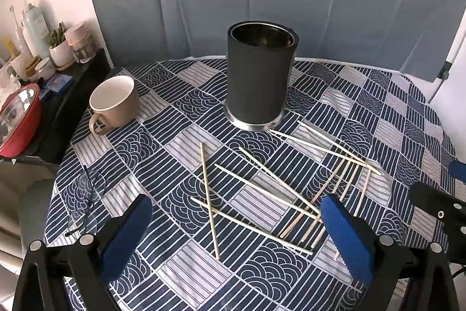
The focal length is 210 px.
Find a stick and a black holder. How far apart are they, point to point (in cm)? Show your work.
Stick: at (212, 224), depth ≈ 26.6 cm
Black holder: at (261, 51), depth ≈ 25.9 cm
Difference in the image plane ≈ 24.1 cm
Depth difference = 26.6 − 25.9 = 0.7 cm
Straight-line distance = √(difference in the image plane² + depth difference²) = √(24.1² + 0.7²) = 24.1 cm
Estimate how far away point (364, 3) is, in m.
0.371
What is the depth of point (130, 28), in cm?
42.7
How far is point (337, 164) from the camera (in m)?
0.337
